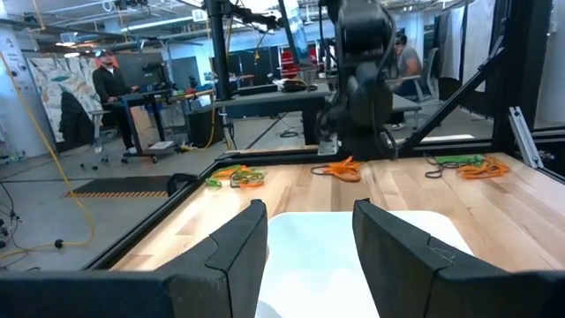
| pixel column 278, row 200 distance to camera | 1.9 ft |
| pixel column 486, row 37 camera depth | 12.1 ft |
| pixel column 222, row 141 range from camera | 15.0 ft |
| pixel column 271, row 57 camera depth | 15.7 ft |
| pixel column 111, row 202 ↔ pixel column 419, row 167 distance | 10.2 ft |
| measured depth of pixel column 111, row 202 | 9.6 ft |
| nearest pick (pixel column 307, row 98, pixel column 419, row 167) | pixel column 419, row 167 |
